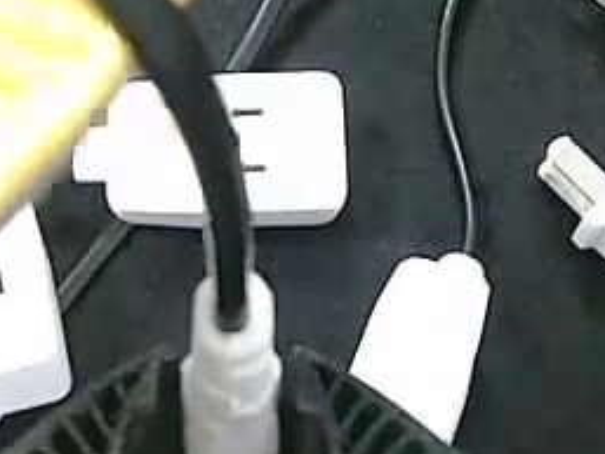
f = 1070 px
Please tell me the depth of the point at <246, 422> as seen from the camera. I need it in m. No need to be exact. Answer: 0.12 metres.
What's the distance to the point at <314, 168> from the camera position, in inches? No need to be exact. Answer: 8 inches.
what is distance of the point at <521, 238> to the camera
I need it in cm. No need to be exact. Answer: 23 centimetres.
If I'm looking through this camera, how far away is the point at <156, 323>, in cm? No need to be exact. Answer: 23 centimetres.
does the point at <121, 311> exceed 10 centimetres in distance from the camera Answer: Yes.
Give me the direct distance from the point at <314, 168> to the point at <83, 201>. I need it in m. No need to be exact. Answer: 0.06 metres.
